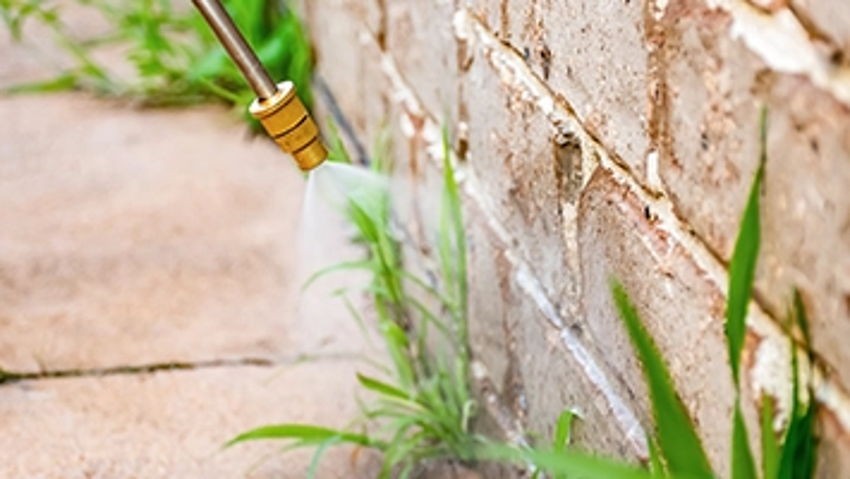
how far is the grass blade at <745, 262> from the brass nozzle tip at <290, 125> in real life
Reply in plain English.
About 280 mm.
Give me the range from the camera to the grass blade at <745, 262>. Reply in plain English.
The camera is 663 mm from the grass blade at <745, 262>.
What does the brass nozzle tip at <290, 125> measure across? Reply in plain English.
Best guess: 19 mm.
Tell me how far into the scene the brass nozzle tip at <290, 125> sits, measured from the camera. Reply in plain English.
Maybe 890 mm.
To grasp the grass blade at <745, 262>, what opening width is needed? Reply in plain English.
That'd be about 8 mm.
Length of the brass nozzle tip at <290, 125>? Reply in plain English.
I'd say 36 mm.
